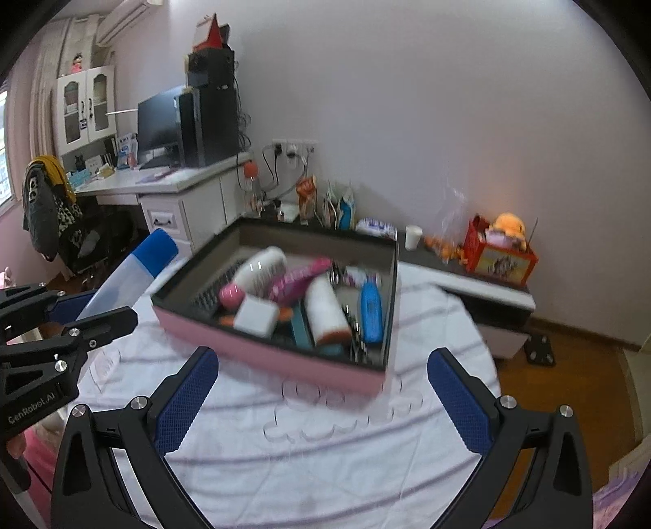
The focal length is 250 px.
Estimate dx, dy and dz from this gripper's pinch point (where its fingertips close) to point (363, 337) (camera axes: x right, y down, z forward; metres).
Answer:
(0.048, 0.031, 0.152)

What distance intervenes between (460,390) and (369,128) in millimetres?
1119

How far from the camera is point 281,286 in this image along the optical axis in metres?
0.289

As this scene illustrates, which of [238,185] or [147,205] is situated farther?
[238,185]

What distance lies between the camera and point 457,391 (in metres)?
0.079

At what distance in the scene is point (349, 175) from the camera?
3.615 ft

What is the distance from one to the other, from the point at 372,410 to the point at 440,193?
1.041 m

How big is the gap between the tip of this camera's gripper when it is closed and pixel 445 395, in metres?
0.067

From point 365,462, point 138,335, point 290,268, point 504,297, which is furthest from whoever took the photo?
point 504,297

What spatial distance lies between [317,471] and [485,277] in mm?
1040

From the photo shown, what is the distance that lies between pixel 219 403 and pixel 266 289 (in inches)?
6.34

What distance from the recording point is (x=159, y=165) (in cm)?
110.7

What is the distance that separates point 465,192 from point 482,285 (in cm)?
41.6

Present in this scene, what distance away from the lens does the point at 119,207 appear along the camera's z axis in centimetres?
132.5

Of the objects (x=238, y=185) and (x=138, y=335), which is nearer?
(x=138, y=335)

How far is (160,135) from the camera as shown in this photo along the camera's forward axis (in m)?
1.071

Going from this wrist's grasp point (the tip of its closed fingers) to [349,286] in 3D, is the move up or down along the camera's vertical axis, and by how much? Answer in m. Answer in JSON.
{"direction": "up", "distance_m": 0.025}

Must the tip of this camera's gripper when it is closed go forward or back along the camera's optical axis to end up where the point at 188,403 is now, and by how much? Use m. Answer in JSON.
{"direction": "back", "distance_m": 0.052}

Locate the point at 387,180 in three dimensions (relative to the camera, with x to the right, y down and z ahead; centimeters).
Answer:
(30.0, -44.7, 104.8)

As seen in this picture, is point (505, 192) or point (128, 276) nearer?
point (128, 276)

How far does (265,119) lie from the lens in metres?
1.052

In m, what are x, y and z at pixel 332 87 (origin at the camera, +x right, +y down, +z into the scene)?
(0.052, -0.841, 0.870)

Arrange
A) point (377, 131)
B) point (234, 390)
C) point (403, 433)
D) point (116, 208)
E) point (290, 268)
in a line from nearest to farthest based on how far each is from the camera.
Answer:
point (403, 433)
point (234, 390)
point (290, 268)
point (377, 131)
point (116, 208)

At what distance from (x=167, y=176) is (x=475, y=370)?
118.8 cm

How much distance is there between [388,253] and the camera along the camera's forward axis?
1.269 ft

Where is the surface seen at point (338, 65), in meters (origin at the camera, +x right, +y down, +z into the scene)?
(0.076, -0.927, 0.794)

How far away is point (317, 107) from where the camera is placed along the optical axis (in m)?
0.946
